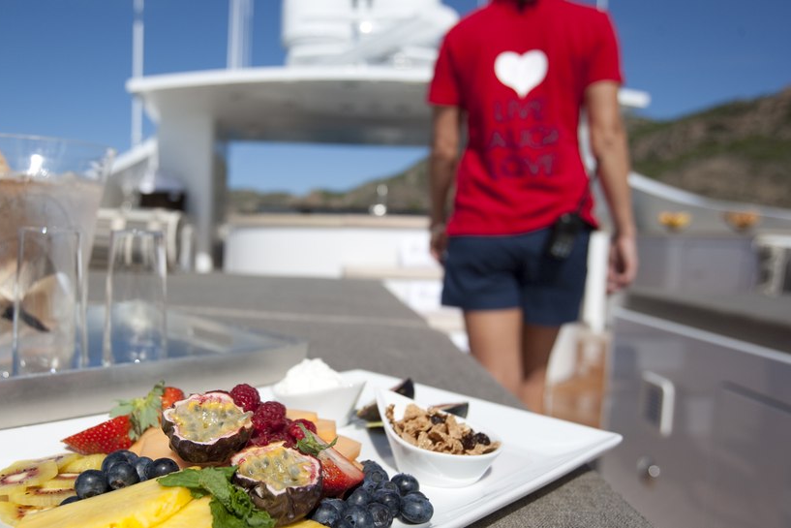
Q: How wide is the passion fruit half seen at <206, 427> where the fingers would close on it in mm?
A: 56
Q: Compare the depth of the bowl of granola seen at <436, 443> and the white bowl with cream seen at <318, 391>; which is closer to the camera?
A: bowl of granola
